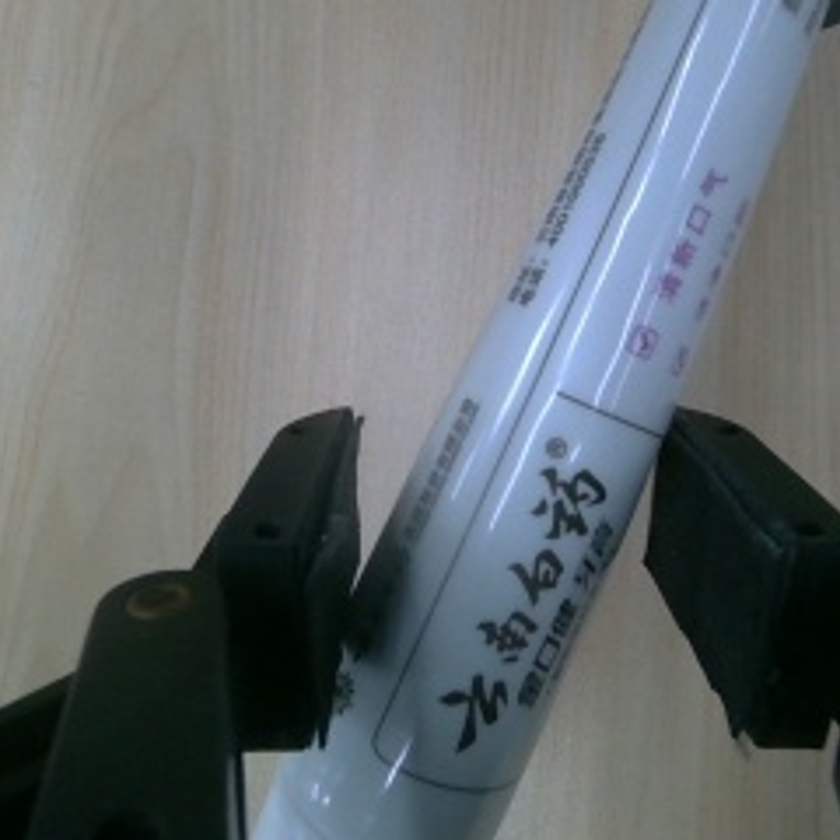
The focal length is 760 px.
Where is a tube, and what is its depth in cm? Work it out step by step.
Location: (498, 544)
Edge pixels: (460, 384), (650, 466)
Size in the image = √((650 − 460)² + (466 − 384)²) = 207 px
True size ≈ 2.3 cm
Depth = focal length × true size / size in the image = 760 × 2.3 / 207 = 8.4 cm
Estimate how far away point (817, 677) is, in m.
0.07
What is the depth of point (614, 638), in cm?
15.6
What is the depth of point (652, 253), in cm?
8.2
